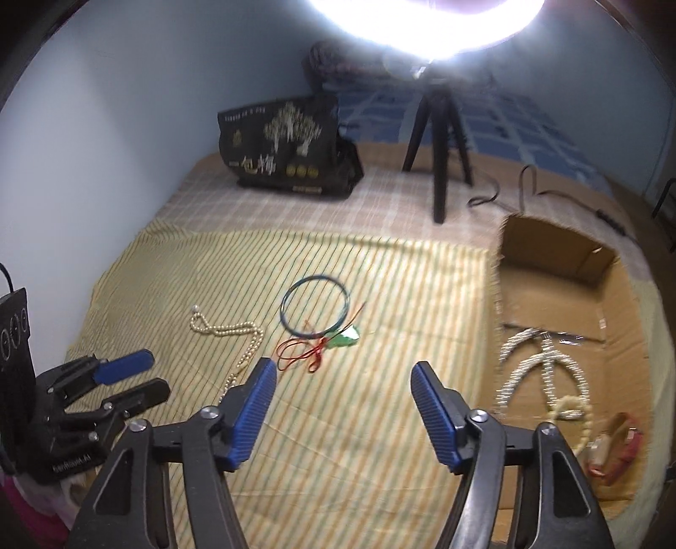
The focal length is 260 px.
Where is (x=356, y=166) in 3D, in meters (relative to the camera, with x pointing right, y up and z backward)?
(0.024, 0.184, -0.343)

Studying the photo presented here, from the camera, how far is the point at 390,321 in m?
0.232

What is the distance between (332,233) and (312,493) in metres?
0.272

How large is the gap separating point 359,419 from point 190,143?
2.159ft

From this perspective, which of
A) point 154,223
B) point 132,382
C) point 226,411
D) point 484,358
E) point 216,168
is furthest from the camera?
point 216,168

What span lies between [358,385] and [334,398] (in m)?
0.022

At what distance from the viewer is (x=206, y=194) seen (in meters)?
0.433

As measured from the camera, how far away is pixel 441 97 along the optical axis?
0.215 m

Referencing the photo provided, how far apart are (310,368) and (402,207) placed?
0.230 meters

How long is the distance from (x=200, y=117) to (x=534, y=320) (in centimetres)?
75.4

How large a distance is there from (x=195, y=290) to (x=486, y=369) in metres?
0.324

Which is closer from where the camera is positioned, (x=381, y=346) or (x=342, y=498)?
(x=342, y=498)

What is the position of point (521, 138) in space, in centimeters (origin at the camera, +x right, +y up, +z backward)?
(47.4, 40.6, -46.3)

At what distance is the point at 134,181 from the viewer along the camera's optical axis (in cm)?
37.2

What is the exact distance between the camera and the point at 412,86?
728 millimetres

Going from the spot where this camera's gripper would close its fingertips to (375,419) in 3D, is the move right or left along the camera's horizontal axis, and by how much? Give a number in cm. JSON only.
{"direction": "right", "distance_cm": 2.7}

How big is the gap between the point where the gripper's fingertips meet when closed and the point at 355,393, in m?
0.084

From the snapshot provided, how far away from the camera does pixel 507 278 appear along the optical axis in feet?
0.736

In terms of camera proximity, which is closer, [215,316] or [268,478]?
[268,478]

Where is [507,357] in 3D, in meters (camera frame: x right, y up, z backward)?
(0.143, -0.055, -0.184)

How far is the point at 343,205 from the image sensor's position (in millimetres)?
338

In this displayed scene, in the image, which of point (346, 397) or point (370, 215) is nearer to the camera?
point (346, 397)

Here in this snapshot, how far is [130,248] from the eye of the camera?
373mm

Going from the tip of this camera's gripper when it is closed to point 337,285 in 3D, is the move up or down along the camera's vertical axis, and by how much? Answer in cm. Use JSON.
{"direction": "up", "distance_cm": 4.5}

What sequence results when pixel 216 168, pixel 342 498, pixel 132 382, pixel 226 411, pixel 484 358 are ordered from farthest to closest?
pixel 216 168 → pixel 132 382 → pixel 484 358 → pixel 342 498 → pixel 226 411

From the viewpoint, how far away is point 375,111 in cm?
59.3

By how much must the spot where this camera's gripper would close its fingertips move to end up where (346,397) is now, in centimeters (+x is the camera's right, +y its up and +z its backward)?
(0.4, -4.7, -7.0)
